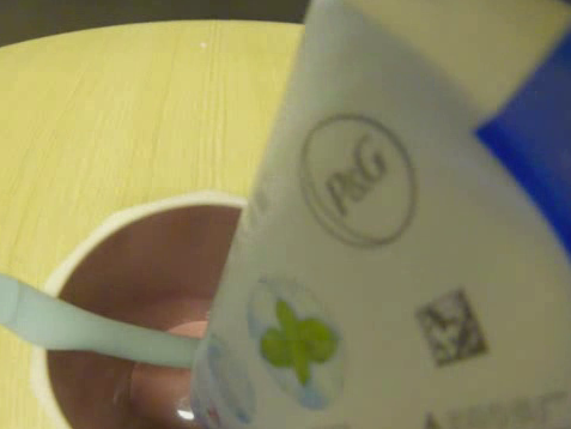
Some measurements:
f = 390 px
Input: Estimate the distance between the camera and pixel (200, 60). Answer in millimetres.
Output: 318 millimetres.
Input: So how far away from us is pixel (202, 79) in this picture, in millimetres?
Output: 297 millimetres.
Input: Could you work out the distance between pixel (200, 60) and pixel (261, 71), in millimetres?
Output: 56 millimetres.
